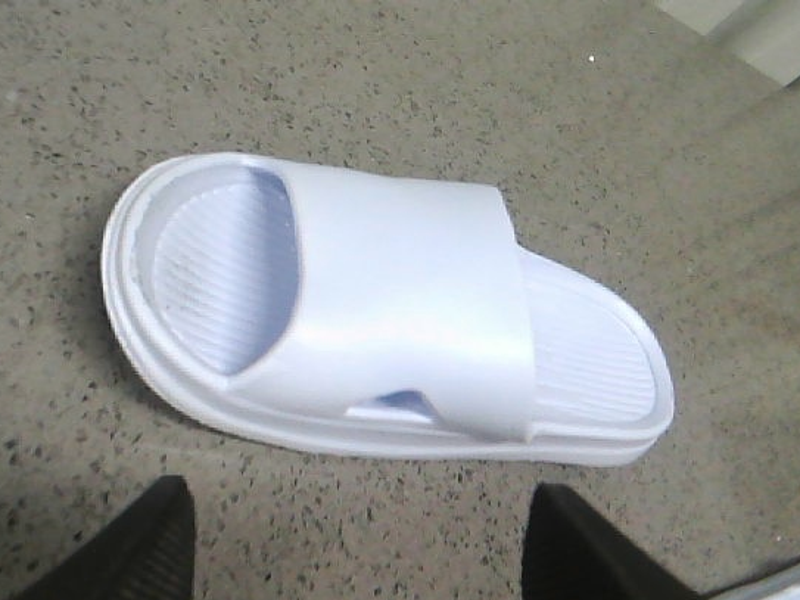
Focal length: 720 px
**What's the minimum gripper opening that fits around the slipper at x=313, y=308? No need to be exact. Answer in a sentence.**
The estimated width of the slipper at x=313, y=308 is 9 cm.

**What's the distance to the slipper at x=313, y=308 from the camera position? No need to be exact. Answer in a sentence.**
From the lens, the slipper at x=313, y=308 is about 20 cm away.

